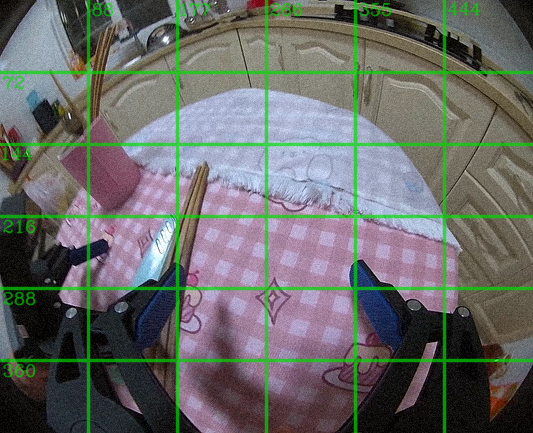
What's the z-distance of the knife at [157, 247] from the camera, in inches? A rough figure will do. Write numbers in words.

Seven inches

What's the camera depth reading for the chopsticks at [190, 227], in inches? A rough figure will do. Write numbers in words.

Seven inches

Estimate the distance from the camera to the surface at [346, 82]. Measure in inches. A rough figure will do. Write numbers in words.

Twenty-three inches

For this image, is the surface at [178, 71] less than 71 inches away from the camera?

Yes

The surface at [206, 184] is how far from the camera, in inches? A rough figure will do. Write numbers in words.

Eight inches

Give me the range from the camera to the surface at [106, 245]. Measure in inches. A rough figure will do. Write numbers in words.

Seven inches

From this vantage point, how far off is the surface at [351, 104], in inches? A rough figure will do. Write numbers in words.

Twenty-five inches

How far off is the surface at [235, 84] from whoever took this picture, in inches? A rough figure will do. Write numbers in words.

Forty-three inches

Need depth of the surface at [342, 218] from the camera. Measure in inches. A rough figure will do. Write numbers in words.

Seven inches

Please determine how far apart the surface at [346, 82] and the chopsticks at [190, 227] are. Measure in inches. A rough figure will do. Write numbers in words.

Twenty-seven inches

